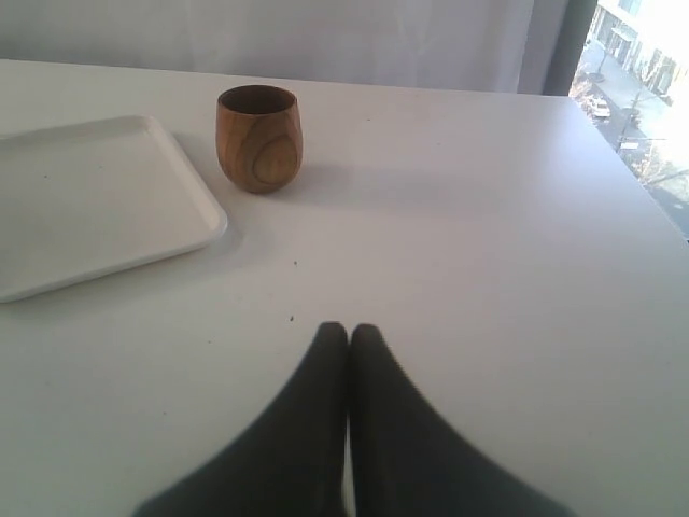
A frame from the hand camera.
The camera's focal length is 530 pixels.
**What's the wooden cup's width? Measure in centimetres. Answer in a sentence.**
That'd be about 7.8 centimeters.

